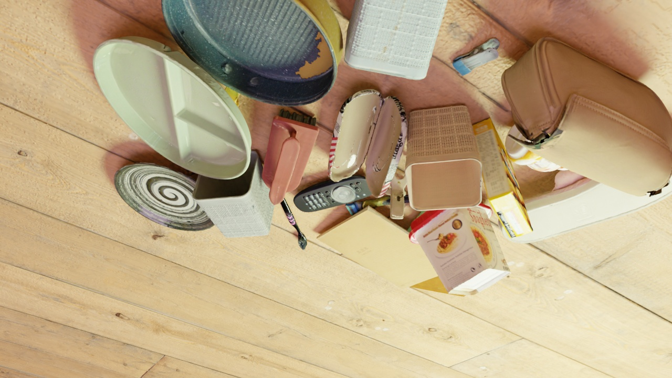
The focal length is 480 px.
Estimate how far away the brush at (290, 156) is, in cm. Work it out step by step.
Edges: (299, 112), (274, 204)
Actual size across the view ≈ 13.6 cm
Size in the image = √((299 − 274)² + (204 − 112)²) = 95 px
Depth = focal length × actual size ÷ size in the image = 480 × 13.6 ÷ 95 = 68.7 cm
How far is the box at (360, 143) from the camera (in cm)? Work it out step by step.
Edges: (370, 89), (339, 181)
Actual size across the view ≈ 13.1 cm
Size in the image = √((370 − 339)² + (181 − 89)²) = 97 px
Depth = focal length × actual size ÷ size in the image = 480 × 13.1 ÷ 97 = 64.8 cm
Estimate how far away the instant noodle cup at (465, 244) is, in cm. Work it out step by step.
Edges: (440, 210), (471, 294)
Actual size across the view ≈ 13.8 cm
Size in the image = √((471 − 440)² + (294 − 210)²) = 90 px
Depth = focal length × actual size ÷ size in the image = 480 × 13.8 ÷ 90 = 73.6 cm
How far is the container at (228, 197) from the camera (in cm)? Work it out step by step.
Edges: (254, 150), (226, 236)
Actual size across the view ≈ 14.0 cm
Size in the image = √((254 − 226)² + (236 − 150)²) = 90 px
Depth = focal length × actual size ÷ size in the image = 480 × 14.0 ÷ 90 = 74.7 cm
